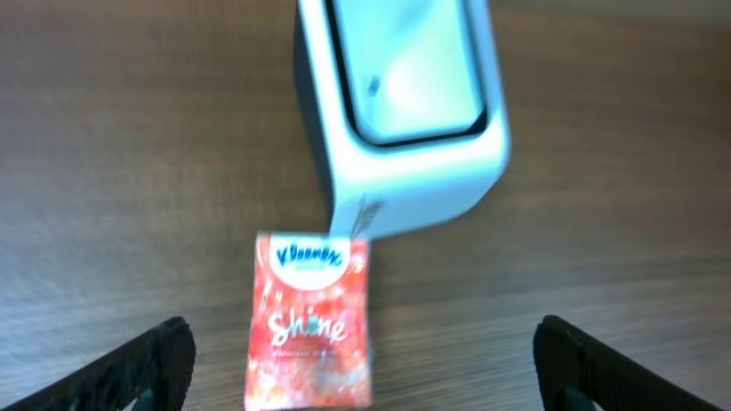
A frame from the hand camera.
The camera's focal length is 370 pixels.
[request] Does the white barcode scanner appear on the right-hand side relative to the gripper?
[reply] yes
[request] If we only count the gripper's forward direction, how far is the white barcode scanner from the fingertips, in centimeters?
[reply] approximately 10.3 cm
